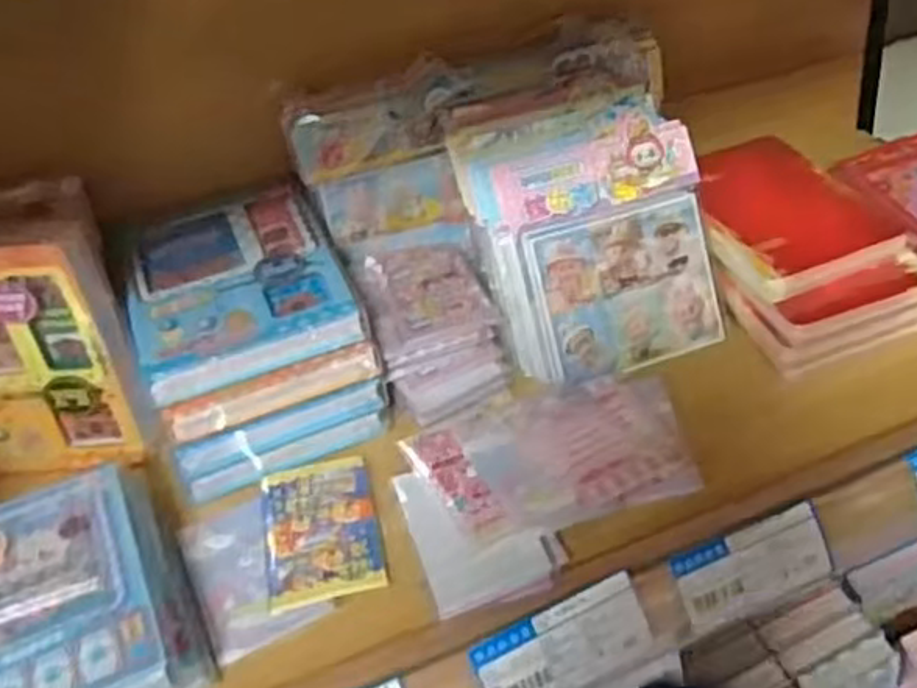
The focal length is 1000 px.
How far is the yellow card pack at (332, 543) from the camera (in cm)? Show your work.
Edges: (310, 464), (335, 602)
Actual size ~ 6.9 cm
Apparent size = sqrt((335 - 310)**2 + (602 - 464)**2) = 140 px
Depth = focal length * actual size / apparent size = 1000 * 6.9 / 140 = 49.3 cm
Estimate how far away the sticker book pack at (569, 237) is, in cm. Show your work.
Edges: (557, 103), (623, 375)
Actual size ~ 16.2 cm
Apparent size = sqrt((623 - 557)**2 + (375 - 103)**2) = 280 px
Depth = focal length * actual size / apparent size = 1000 * 16.2 / 280 = 57.9 cm
